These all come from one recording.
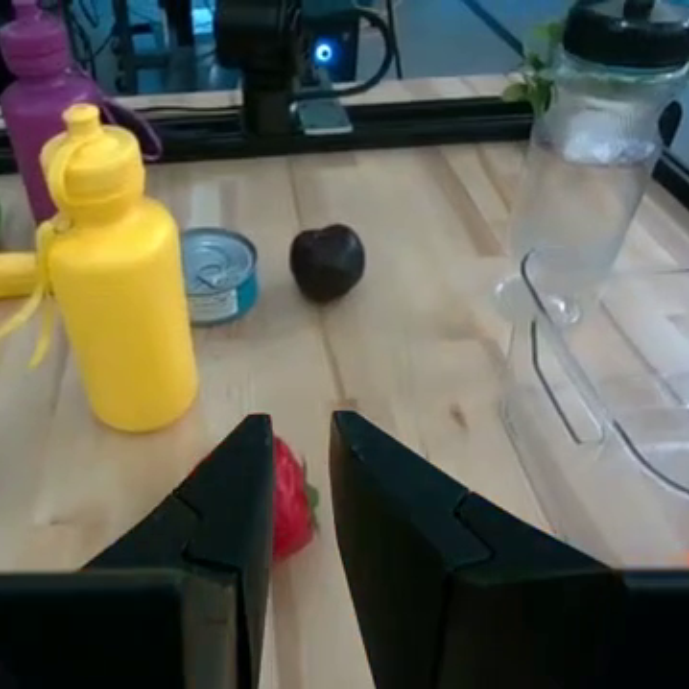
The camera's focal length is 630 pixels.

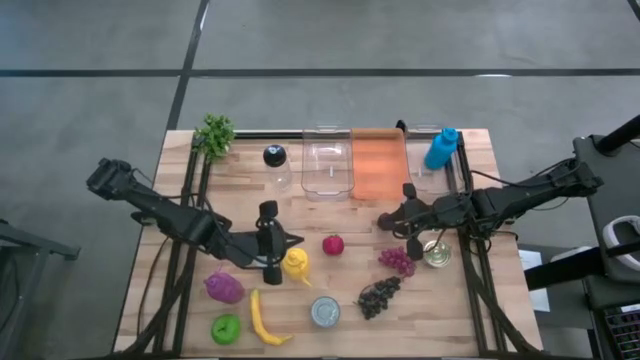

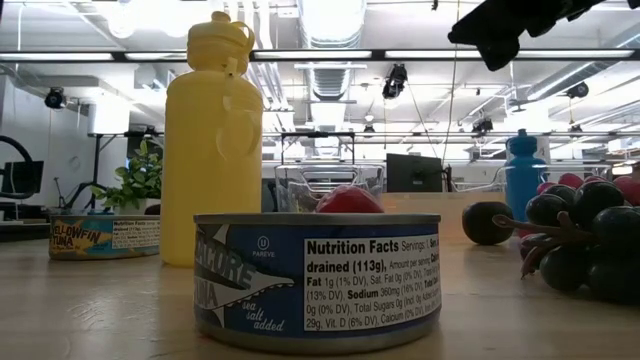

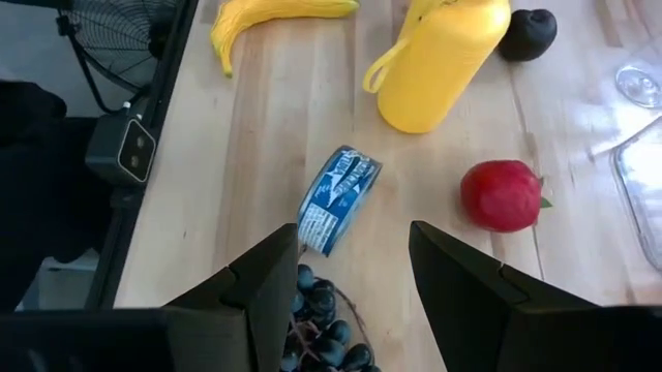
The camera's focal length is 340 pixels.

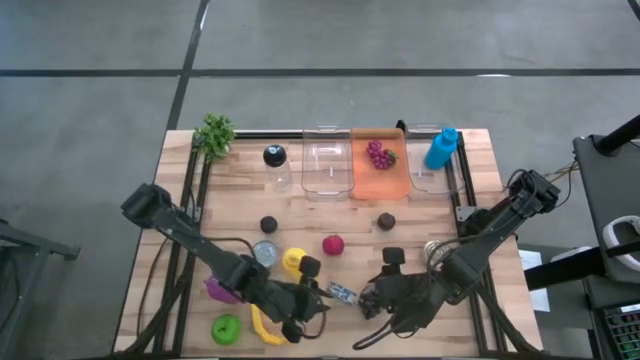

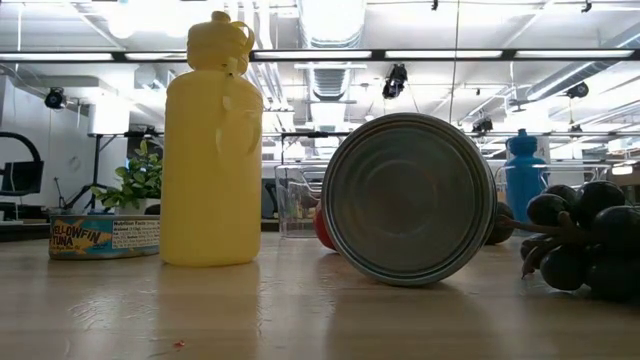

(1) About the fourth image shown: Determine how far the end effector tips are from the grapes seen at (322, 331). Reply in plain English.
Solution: Distance from the fingertips to the grapes seen at (322, 331): 164 mm.
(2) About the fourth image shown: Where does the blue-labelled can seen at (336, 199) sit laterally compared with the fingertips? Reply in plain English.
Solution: To line the gripper up with the blue-labelled can seen at (336, 199), it needs to move 6 mm left.
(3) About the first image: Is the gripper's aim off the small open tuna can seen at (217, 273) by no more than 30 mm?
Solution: No
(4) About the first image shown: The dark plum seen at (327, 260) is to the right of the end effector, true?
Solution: Yes
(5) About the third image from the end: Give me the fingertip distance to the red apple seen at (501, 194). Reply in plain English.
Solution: From the end effector fingertips to the red apple seen at (501, 194) it is 204 mm.
